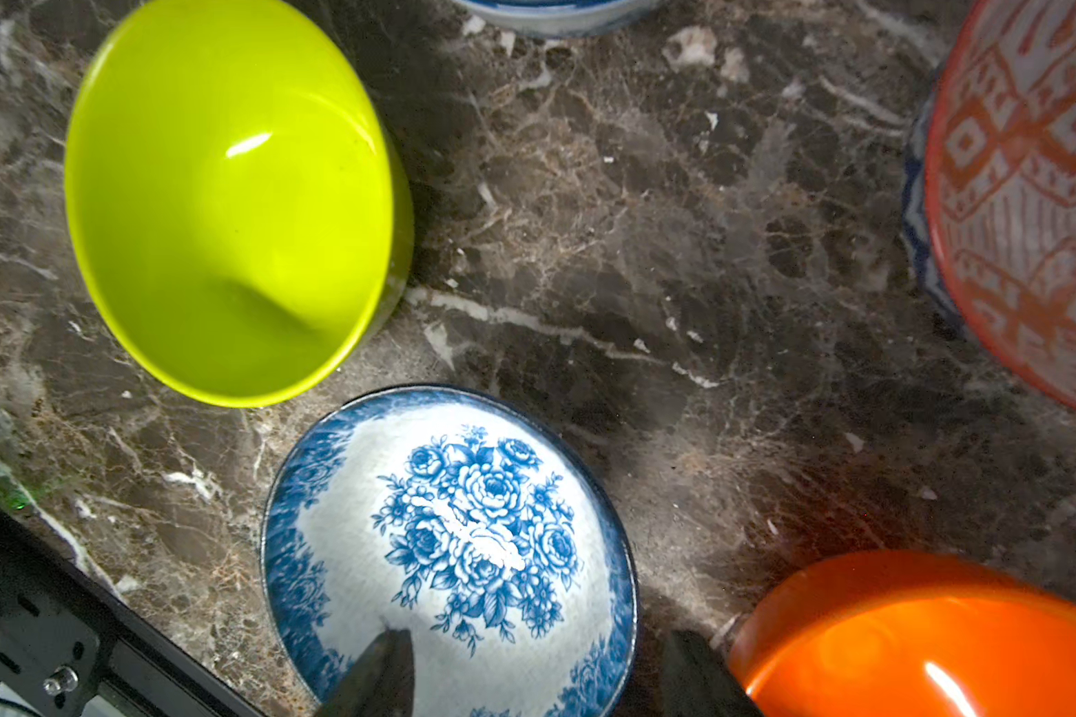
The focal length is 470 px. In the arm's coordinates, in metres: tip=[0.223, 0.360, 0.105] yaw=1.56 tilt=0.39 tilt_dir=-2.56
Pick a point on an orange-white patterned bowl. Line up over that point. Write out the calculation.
Orange-white patterned bowl: at (1063, 138)
Spot straight below the gripper: (578, 511)
Offset right in the image ≈ 0.132 m
Offset up in the image ≈ 0.109 m
Image right, in the arm's axes = (cos(yaw), sin(yaw)) = (cos(1.56), sin(1.56)) = (0.011, 1.000)
Image up, in the arm's axes = (-sin(yaw), cos(yaw)) = (-1.000, 0.011)
Move = offset right × image right + offset up × image up = 0.132 × (0.011, 1.000) + 0.109 × (-1.000, 0.011) = (-0.108, 0.133) m
New position = tip + move = (0.223, 0.360) + (-0.108, 0.133) = (0.115, 0.493) m
Distance to move = √((-0.108)² + 0.133²) = 0.171 m
Lined up to begin with (within 0.02 m)? 0.171 ≥ 0.02, so no
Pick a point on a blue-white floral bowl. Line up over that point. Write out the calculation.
Blue-white floral bowl: at (443, 525)
Spot straight below the gripper: (578, 511)
Offset right in the image ≈ -0.054 m
Offset up in the image ≈ -0.014 m
Image right, in the arm's axes = (cos(yaw), sin(yaw)) = (cos(1.56), sin(1.56)) = (0.011, 1.000)
Image up, in the arm's axes = (-sin(yaw), cos(yaw)) = (-1.000, 0.011)
Move = offset right × image right + offset up × image up = -0.054 × (0.011, 1.000) + (-0.014) × (-1.000, 0.011) = (0.013, -0.054) m
New position = tip + move = (0.223, 0.360) + (0.013, -0.054) = (0.236, 0.306) m
Distance to move = √(0.013² + (-0.054)²) = 0.056 m
Lined up to begin with (within 0.02 m)? 0.056 ≥ 0.02, so no
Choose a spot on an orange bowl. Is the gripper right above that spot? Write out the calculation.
Orange bowl: at (917, 669)
Spot straight below the gripper: (578, 511)
Offset right in the image ≈ 0.115 m
Offset up in the image ≈ -0.049 m
Image right, in the arm's axes = (cos(yaw), sin(yaw)) = (cos(1.56), sin(1.56)) = (0.011, 1.000)
Image up, in the arm's axes = (-sin(yaw), cos(yaw)) = (-1.000, 0.011)
Move = offset right × image right + offset up × image up = 0.115 × (0.011, 1.000) + (-0.049) × (-1.000, 0.011) = (0.050, 0.114) m
New position = tip + move = (0.223, 0.360) + (0.050, 0.114) = (0.273, 0.474) m
Distance to move = √(0.050² + 0.114²) = 0.124 m
Lined up (within 0.02 m)? 0.124 ≥ 0.02, so no
